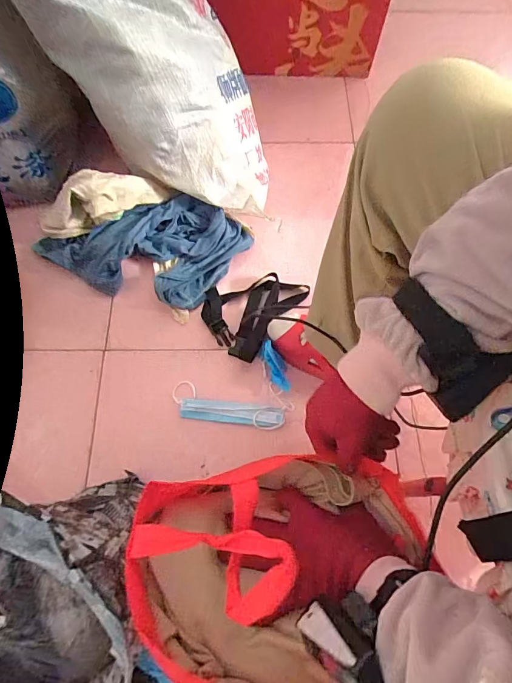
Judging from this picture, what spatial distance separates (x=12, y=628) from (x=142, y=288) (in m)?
0.531

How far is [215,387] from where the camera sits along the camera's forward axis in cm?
66.6

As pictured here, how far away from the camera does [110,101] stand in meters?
0.587

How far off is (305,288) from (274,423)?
0.260m

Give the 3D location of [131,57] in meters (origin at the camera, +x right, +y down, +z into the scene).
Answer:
(-0.174, -0.398, 0.540)

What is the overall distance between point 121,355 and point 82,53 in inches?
17.86

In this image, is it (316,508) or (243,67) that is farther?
(243,67)

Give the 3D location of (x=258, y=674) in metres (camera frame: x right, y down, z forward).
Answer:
(0.002, 0.272, 0.316)

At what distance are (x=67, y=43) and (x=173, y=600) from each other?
700mm

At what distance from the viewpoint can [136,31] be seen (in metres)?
0.527

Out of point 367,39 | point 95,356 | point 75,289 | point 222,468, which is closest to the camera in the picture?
point 222,468

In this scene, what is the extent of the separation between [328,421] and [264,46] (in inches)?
38.49

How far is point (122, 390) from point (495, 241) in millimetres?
589

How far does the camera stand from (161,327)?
2.323 feet

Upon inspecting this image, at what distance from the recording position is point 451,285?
10.09 inches

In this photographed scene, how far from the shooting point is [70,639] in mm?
373

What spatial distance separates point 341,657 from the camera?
0.767 ft

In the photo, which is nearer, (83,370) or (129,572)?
(129,572)

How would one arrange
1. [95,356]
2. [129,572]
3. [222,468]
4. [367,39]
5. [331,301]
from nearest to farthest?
[129,572], [331,301], [222,468], [95,356], [367,39]

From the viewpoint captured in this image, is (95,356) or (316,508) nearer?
(316,508)

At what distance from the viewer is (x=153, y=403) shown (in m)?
0.660

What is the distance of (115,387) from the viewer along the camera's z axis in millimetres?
668

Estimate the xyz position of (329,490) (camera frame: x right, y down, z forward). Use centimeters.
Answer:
(7.1, 14.5, 37.6)
